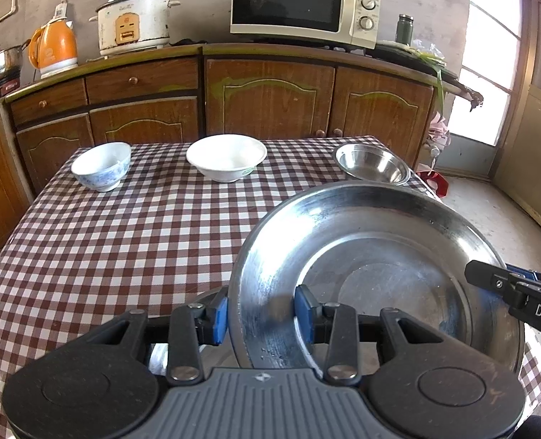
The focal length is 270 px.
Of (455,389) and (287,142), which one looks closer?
(455,389)

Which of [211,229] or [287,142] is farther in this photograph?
[287,142]

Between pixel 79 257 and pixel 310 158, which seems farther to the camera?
pixel 310 158

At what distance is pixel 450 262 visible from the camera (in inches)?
6.83

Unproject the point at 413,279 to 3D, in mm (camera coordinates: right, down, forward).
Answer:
(105, 43, 172)

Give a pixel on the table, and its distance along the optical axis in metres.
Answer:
(123, 246), 0.349 metres

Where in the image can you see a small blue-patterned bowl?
(101,167)

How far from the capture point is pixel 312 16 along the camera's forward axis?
622mm

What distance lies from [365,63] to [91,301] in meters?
0.850

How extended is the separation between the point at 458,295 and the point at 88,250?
455mm

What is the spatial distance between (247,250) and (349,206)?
0.093 m

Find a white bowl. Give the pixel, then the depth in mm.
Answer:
(227, 159), 534 mm

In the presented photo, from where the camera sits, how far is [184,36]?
921mm

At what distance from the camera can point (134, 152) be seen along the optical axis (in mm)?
601

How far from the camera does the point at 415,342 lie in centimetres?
7.4

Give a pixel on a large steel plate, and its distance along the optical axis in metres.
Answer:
(373, 261), 0.182 metres

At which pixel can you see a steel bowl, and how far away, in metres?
(372, 164), 0.561 metres

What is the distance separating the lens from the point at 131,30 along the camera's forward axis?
60.1 centimetres

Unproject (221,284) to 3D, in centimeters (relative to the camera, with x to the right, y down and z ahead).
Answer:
(-6.0, 7.9, 31.6)

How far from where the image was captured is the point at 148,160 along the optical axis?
1.800 ft

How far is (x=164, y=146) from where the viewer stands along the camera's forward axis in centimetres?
63.1

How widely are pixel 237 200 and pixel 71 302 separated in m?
0.308
